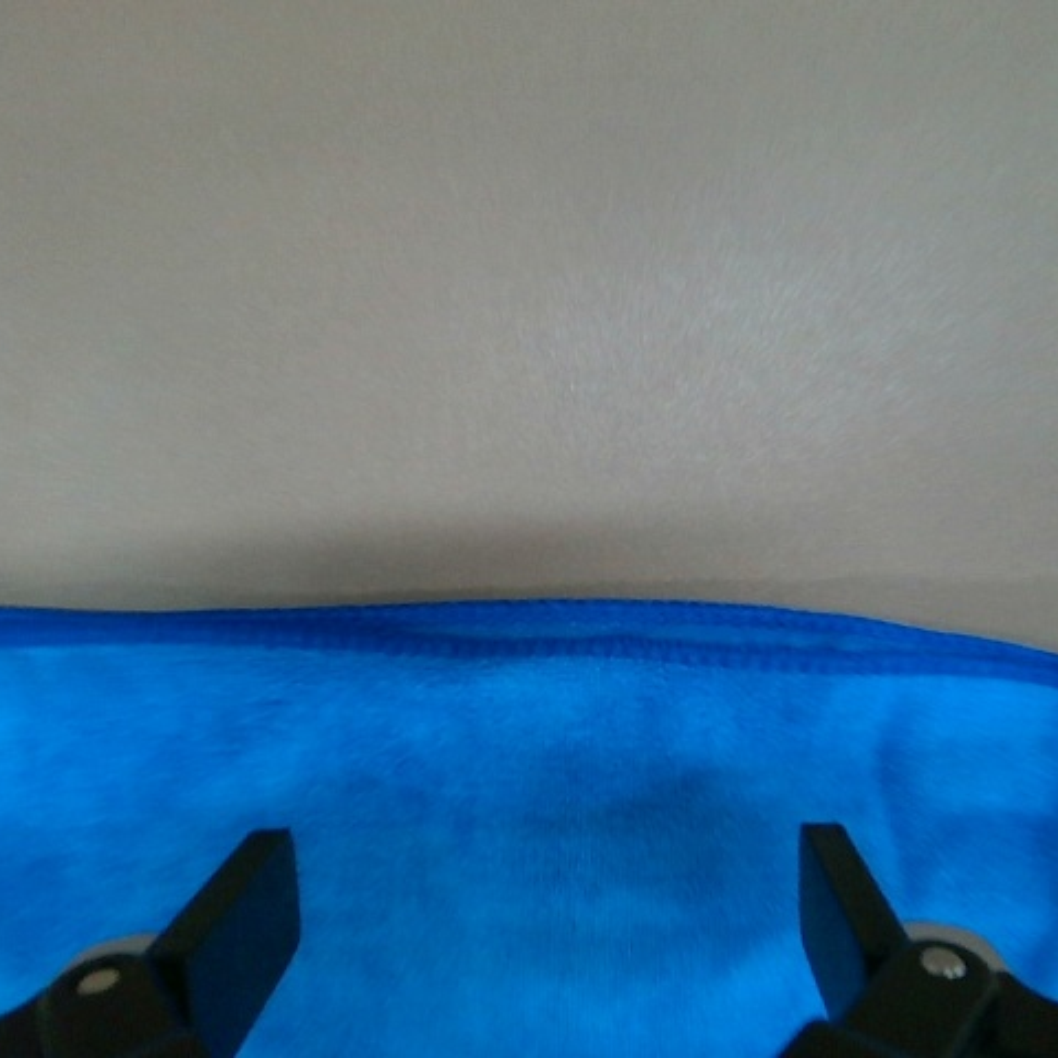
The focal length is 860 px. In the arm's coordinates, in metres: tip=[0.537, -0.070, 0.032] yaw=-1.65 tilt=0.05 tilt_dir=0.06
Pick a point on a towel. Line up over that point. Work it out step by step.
Towel: at (543, 803)
Going straight down, the gripper lands at: (558, 779)
Error right in the picture ~ -0.004 m
Error up in the picture ~ -0.005 m
Picture right, in the arm's axes = (cos(yaw), sin(yaw)) = (cos(-1.65), sin(-1.65)) = (-0.079, -0.997)
Picture up, in the arm's axes = (-sin(yaw), cos(yaw)) = (0.997, -0.079)
Move = error right * picture right + error up * picture up = -0.004 * (-0.079, -0.997) + (-0.005) * (0.997, -0.079) = (-0.005, 0.004) m
Target = tip + move = (0.537, -0.070) + (-0.005, 0.004) = (0.532, -0.066) m
Distance to move = sqrt((-0.005)**2 + 0.004**2) = 0.006 m
Lined up before the move (within 0.02 m)? 0.006 < 0.02, so yes
